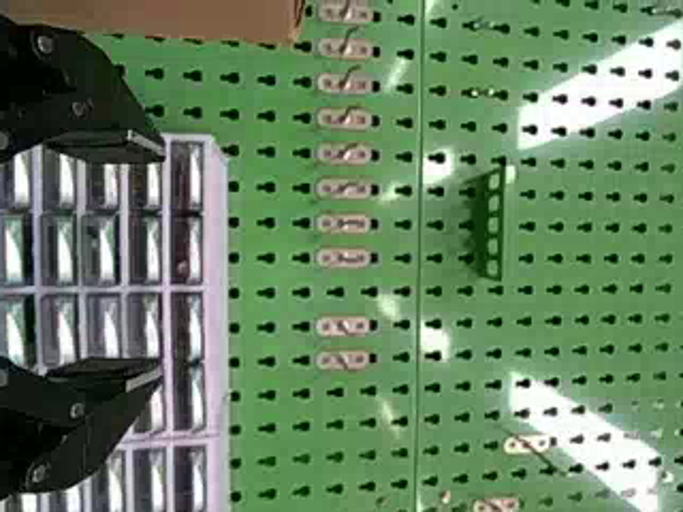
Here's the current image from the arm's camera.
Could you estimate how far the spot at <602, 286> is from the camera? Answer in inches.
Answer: The depth is 29.3 in.
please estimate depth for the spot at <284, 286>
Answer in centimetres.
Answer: Estimated at 68.7 cm.
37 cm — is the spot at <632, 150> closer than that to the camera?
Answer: No.
